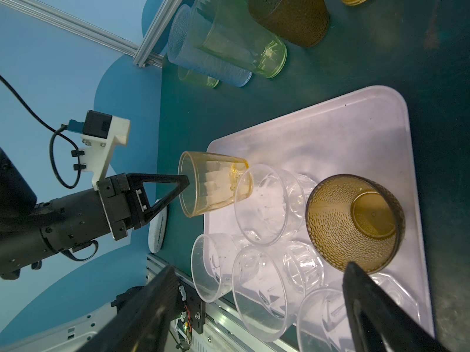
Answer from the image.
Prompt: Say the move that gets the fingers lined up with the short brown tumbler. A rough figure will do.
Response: right: 2 inches and up: 5 inches

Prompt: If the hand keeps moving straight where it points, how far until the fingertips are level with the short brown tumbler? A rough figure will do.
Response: roughly 9 inches

